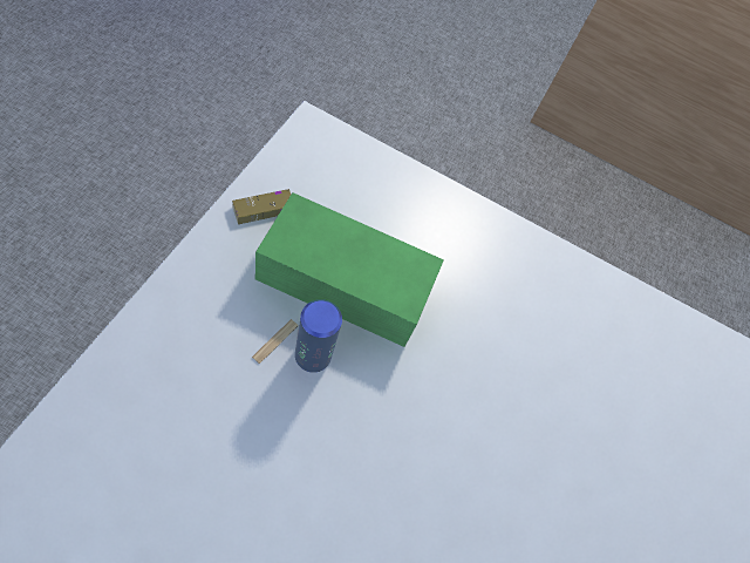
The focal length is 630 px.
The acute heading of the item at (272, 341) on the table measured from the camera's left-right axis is 51 degrees.
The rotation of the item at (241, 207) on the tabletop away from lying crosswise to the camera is 21 degrees.
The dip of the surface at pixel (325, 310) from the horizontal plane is 0 degrees.
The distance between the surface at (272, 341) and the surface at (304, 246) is 14.4 centimetres.
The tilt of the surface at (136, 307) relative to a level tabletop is 0 degrees.
